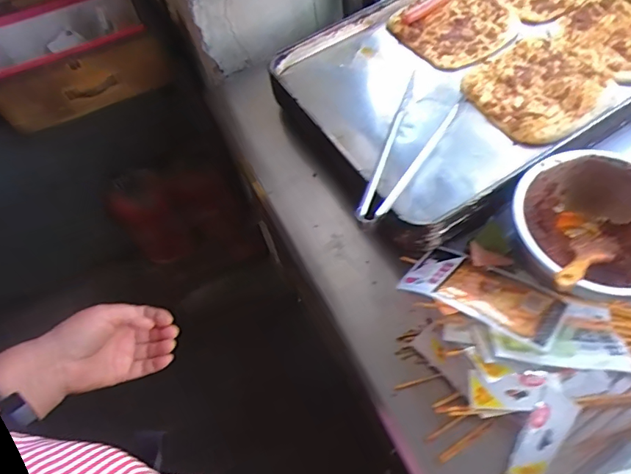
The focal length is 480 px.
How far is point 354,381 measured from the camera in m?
1.30

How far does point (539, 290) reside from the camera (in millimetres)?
563

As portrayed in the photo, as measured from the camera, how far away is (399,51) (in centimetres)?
77.1

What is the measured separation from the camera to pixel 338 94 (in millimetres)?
755

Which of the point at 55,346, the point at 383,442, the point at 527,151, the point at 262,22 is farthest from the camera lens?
the point at 383,442

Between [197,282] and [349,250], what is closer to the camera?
[349,250]

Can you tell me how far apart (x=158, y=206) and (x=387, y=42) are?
70.1 centimetres

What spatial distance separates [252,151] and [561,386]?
673 mm

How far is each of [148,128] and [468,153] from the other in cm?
69.3

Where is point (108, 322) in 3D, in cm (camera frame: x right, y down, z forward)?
(-20.0, 8.2, 48.0)

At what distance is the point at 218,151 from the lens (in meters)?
1.11

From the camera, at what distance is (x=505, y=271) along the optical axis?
1.921 ft

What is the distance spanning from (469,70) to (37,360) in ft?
2.17

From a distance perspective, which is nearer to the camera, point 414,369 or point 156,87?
point 414,369

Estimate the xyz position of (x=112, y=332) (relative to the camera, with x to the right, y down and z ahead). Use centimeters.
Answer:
(-20.5, 9.6, 50.3)

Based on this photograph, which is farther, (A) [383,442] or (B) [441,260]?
(A) [383,442]

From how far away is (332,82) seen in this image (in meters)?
0.77

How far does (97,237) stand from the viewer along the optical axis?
1.24 metres

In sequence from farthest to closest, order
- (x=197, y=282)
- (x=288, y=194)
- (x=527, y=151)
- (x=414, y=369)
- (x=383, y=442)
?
(x=197, y=282) → (x=383, y=442) → (x=288, y=194) → (x=527, y=151) → (x=414, y=369)

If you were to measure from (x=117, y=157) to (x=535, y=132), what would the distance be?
2.880 ft

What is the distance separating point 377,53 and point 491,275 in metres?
0.42

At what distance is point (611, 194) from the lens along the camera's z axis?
1.795 ft

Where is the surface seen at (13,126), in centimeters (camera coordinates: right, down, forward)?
(-57.6, -21.3, 94.3)
